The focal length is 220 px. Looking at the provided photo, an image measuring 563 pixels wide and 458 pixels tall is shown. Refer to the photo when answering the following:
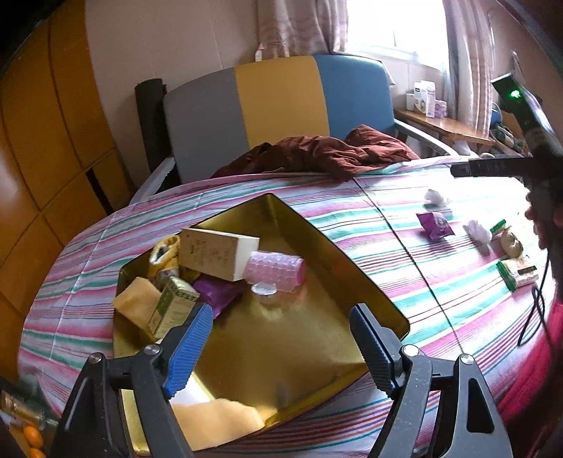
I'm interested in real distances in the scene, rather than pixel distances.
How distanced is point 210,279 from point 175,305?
2.17 inches

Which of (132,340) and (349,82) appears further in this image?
(349,82)

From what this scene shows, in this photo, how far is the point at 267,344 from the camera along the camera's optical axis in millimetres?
216

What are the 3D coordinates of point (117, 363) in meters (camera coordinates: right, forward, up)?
(-0.067, 0.060, -0.048)

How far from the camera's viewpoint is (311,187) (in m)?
0.429

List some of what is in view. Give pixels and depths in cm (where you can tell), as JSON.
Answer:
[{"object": "tan pouch", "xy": [512, 243]}, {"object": "cream box", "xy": [214, 253], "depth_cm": 25.0}, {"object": "pink roller", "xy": [276, 271], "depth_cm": 24.7}, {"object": "green box", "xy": [174, 306], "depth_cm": 21.5}, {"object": "green-edged box", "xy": [517, 276]}, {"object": "purple packet", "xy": [434, 225], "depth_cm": 27.7}]

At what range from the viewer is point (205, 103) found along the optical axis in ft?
2.596

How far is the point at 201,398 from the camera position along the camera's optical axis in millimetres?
158

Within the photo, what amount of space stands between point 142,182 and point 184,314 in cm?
140.4

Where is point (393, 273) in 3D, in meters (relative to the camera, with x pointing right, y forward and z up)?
(0.146, 0.251, -0.034)

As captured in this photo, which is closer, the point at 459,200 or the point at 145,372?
the point at 145,372

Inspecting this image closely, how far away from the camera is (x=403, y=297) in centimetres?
22.3

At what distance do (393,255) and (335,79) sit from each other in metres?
0.930

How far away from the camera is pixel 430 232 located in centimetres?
28.4

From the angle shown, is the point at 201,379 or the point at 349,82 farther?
the point at 349,82

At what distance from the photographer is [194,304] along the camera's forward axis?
0.768 feet

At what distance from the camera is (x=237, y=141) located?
890mm

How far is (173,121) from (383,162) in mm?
932
